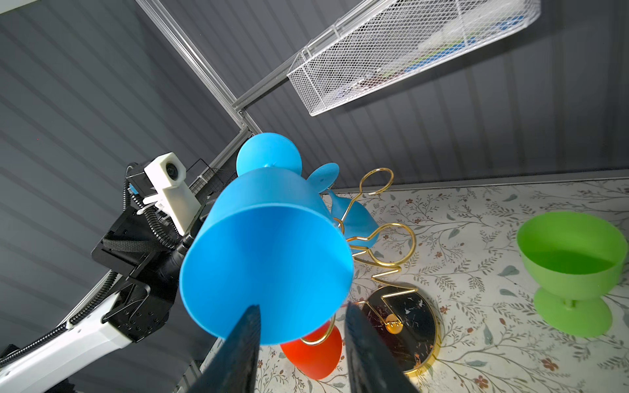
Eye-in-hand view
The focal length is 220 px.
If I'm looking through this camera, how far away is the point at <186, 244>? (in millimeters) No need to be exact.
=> 245 millimeters.
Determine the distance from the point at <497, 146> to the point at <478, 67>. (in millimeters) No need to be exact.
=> 184 millimeters.
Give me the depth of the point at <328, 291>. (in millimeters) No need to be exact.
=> 119 millimeters.
